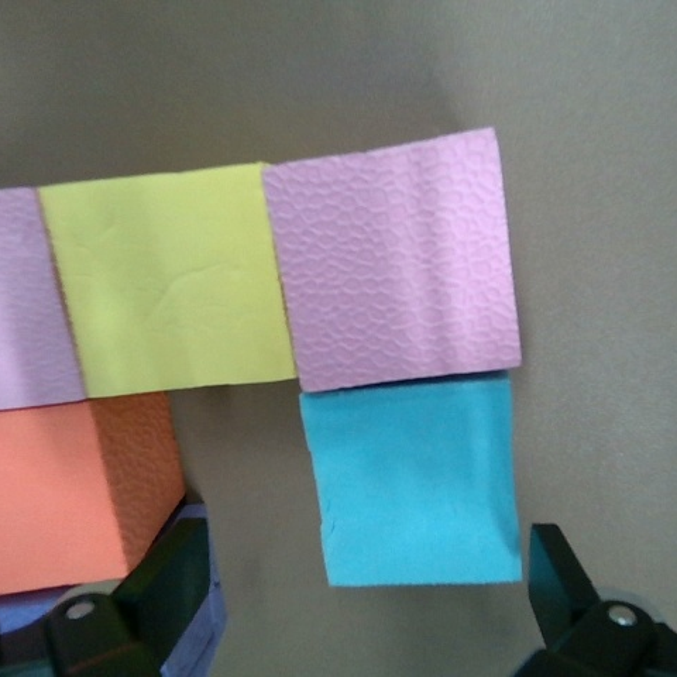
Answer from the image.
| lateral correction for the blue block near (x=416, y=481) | right |
